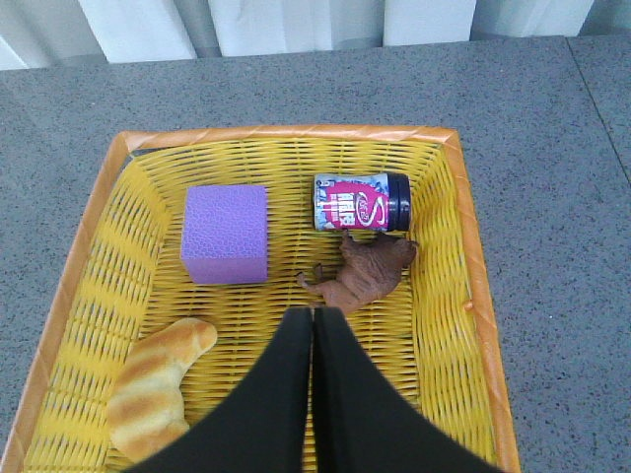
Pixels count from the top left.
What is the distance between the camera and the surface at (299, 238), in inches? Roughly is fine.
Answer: Approximately 16 inches.
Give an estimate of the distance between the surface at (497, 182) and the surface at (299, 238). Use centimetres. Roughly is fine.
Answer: Somewhere around 19 centimetres.
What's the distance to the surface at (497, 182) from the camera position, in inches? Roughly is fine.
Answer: About 18 inches.
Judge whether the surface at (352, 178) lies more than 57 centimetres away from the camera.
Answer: No.
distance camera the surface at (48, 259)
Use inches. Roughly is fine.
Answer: The camera is 17 inches from the surface at (48, 259).
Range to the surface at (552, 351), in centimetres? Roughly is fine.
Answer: I'd estimate 37 centimetres.
